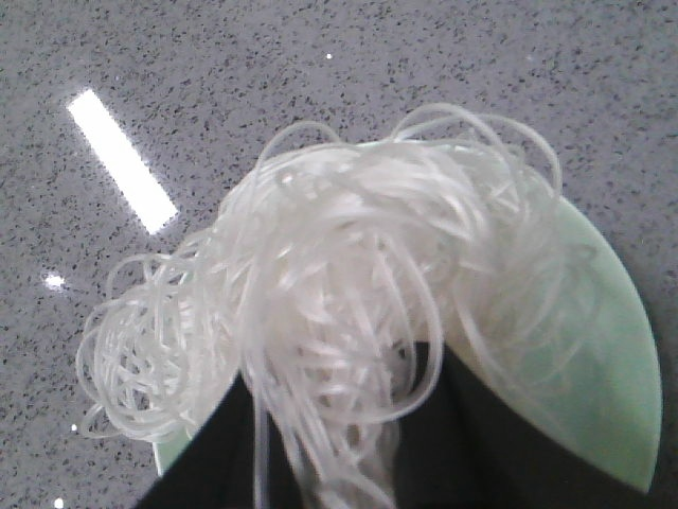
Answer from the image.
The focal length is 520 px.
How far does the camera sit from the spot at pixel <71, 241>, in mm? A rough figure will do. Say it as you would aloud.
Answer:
Two hundred seventy-eight millimetres
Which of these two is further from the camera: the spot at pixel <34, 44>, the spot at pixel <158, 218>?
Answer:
The spot at pixel <34, 44>
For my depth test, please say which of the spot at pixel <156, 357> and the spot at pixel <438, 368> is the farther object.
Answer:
The spot at pixel <156, 357>
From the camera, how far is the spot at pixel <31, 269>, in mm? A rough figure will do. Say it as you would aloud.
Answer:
Two hundred seventy-nine millimetres
